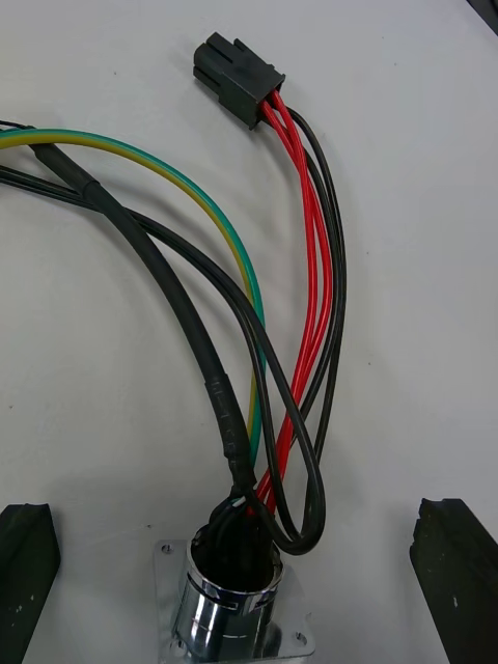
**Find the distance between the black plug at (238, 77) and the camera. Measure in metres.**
0.118

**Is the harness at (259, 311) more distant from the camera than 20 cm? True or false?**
false

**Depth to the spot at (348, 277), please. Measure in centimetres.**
12.3

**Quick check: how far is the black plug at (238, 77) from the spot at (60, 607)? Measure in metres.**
0.150

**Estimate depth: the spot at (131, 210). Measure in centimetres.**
11.2

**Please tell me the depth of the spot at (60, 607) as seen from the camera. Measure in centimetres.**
9.9

